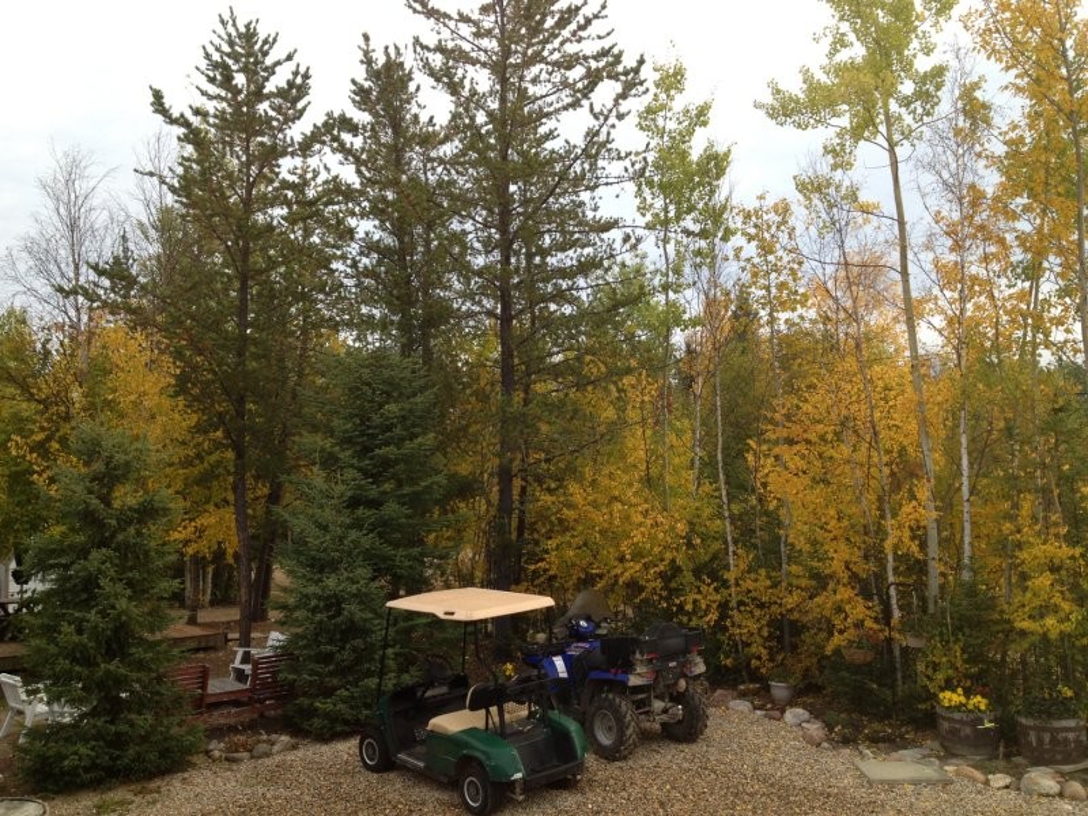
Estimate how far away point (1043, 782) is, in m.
6.96
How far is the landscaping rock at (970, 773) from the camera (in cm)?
737.3
